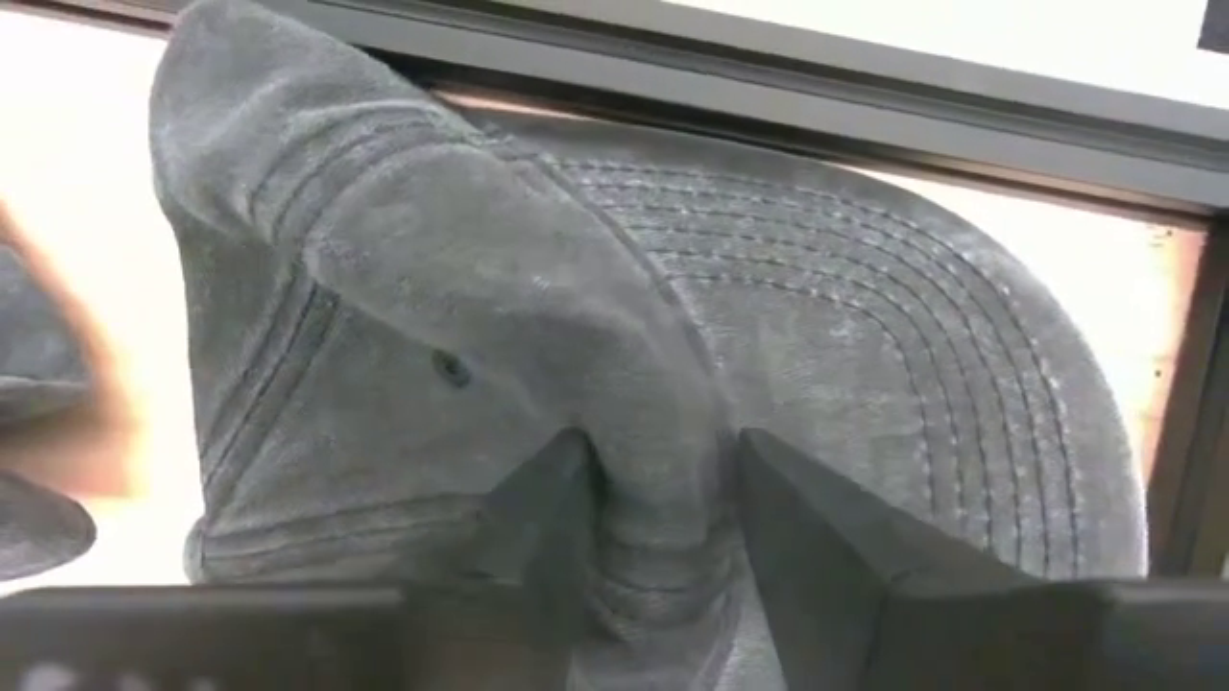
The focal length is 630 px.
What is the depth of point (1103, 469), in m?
0.129
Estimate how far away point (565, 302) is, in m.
0.110
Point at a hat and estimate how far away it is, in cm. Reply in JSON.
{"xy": [484, 279], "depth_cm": 11.0}
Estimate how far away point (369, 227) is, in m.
0.111
